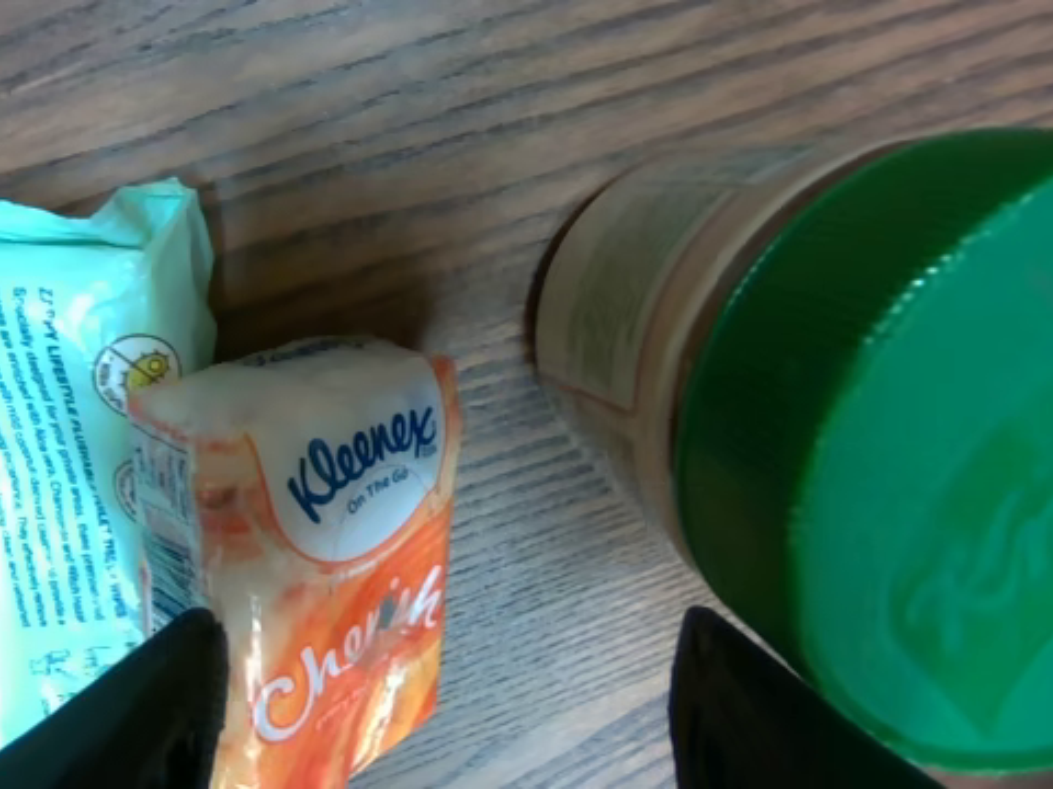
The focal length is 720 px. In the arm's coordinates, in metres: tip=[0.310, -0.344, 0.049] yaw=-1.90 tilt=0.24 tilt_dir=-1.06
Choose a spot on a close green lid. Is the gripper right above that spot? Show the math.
Close green lid: at (931, 439)
Spot straight below the gripper: (412, 571)
Offset right in the picture: about 0.041 m
Offset up in the picture: about 0.038 m
Picture right, in the arm's axes = (cos(yaw), sin(yaw)) = (cos(-1.90), sin(-1.90)) = (-0.323, -0.946)
Picture up, in the arm's axes = (-sin(yaw), cos(yaw)) = (0.946, -0.323)
Move = offset right * picture right + offset up * picture up = 0.041 * (-0.323, -0.946) + 0.038 * (0.946, -0.323) = (0.023, -0.051) m
Goal = tip + move = (0.310, -0.344) + (0.023, -0.051) = (0.333, -0.395) m
Distance to move = sqrt(0.023^2 + (-0.051)^2) = 0.056 m
Lined up (within 0.02 m)? 0.056 >= 0.02, so no
